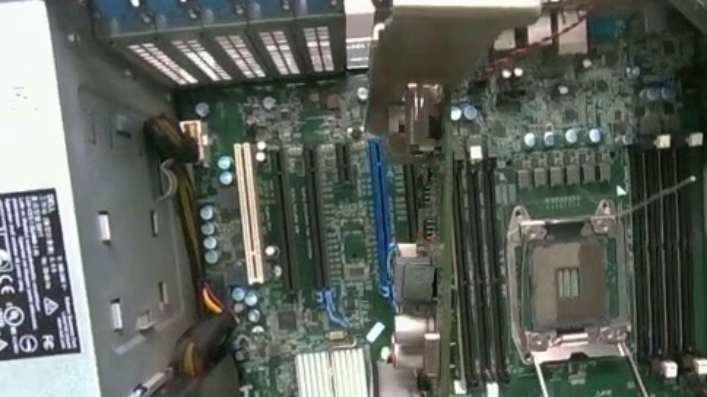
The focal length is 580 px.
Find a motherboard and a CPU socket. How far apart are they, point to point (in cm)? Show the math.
Motherboard: at (568, 137), depth ≈ 35.5 cm
CPU socket: at (566, 261), depth ≈ 36.7 cm
Difference across the image ≈ 7.7 cm
Depth difference = 36.7 - 35.5 = 1.2 cm
Straight-line distance = √(difference across the image² + depth difference²) = √(7.7² + 1.2²) = 7.8 cm
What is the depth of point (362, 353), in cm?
36.9
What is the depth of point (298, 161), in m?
0.360
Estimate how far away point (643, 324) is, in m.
0.370
